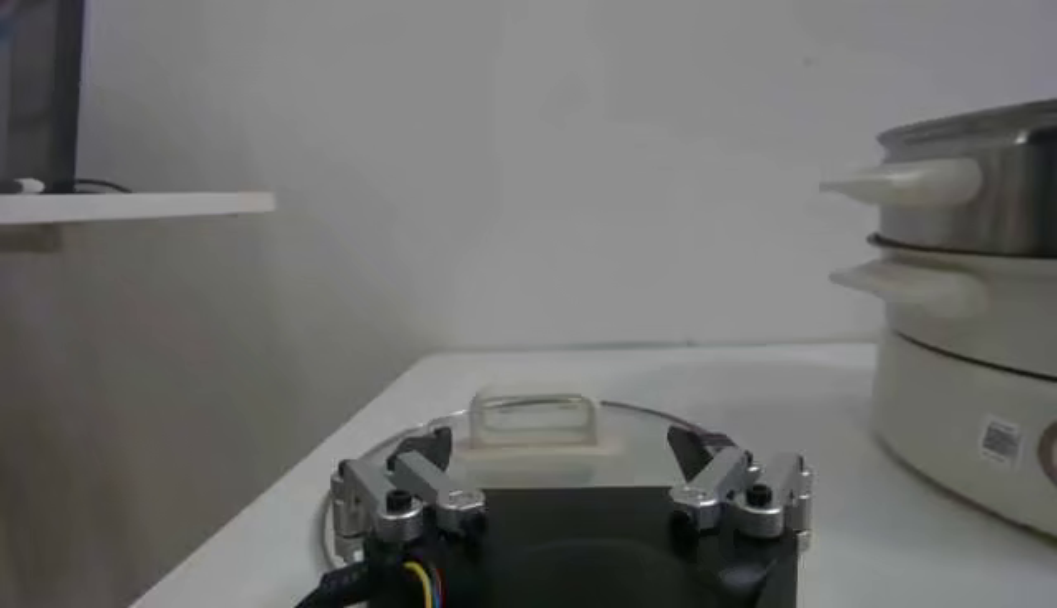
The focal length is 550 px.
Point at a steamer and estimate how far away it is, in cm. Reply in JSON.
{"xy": [975, 182], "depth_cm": 26.9}
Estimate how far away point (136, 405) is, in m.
0.819
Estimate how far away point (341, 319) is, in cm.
74.5
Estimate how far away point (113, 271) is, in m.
0.771
